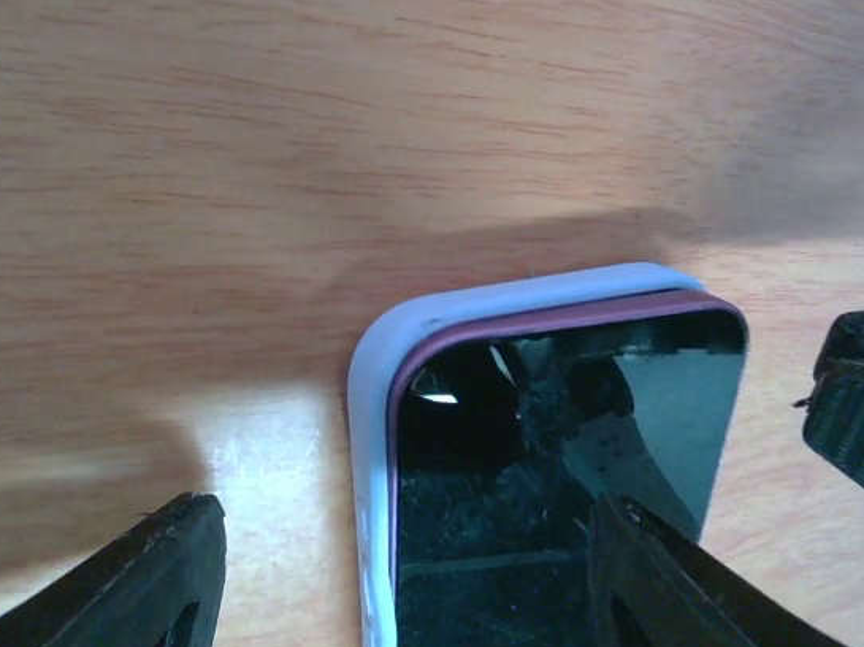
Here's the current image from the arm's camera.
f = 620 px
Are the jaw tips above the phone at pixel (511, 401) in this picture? No.
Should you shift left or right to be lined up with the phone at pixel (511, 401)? Right.
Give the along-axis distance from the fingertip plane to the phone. About 1.5 centimeters.
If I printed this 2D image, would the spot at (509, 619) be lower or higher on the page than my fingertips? Lower.
